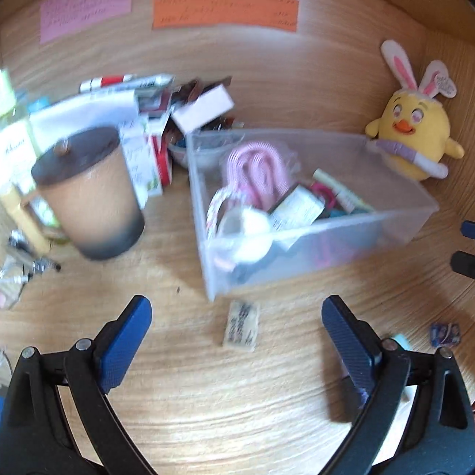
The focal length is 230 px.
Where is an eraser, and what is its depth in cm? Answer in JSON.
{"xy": [242, 325], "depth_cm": 16.2}
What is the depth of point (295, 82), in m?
0.29
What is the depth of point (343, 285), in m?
0.20
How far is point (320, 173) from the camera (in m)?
0.29
